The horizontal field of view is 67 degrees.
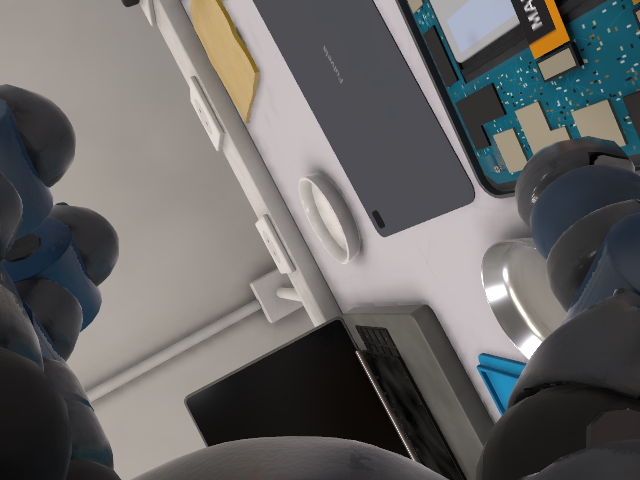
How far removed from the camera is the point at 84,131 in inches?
36.83

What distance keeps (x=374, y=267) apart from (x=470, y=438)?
6.28 inches

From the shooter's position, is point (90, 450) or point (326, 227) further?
point (326, 227)

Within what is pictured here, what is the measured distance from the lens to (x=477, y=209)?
0.255 meters

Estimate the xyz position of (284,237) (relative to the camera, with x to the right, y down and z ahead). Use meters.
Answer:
(-0.046, -0.003, 0.627)

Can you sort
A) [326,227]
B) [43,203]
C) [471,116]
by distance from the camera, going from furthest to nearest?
[326,227] → [471,116] → [43,203]

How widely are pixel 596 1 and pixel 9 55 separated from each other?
1.056 meters

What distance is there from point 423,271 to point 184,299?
0.697 m

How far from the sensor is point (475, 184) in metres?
0.246

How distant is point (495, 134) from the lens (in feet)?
0.683

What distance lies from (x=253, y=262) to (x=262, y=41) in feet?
2.012

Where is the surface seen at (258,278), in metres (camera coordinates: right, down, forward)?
(-0.124, 0.078, 0.983)

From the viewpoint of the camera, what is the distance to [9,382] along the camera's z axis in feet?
0.162

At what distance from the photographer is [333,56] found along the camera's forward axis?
0.316 metres

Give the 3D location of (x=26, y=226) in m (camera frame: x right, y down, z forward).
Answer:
(-0.056, -0.003, 0.093)

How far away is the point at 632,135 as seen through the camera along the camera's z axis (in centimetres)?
15.4

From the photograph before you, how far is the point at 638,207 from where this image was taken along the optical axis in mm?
83

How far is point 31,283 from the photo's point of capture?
0.322 feet

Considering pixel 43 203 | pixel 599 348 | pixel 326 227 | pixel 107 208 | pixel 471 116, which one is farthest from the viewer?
pixel 107 208

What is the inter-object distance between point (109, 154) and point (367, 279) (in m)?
0.682

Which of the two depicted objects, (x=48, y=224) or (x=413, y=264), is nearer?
(x=48, y=224)

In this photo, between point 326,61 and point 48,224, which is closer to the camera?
point 48,224

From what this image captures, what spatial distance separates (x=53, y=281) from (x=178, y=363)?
897mm
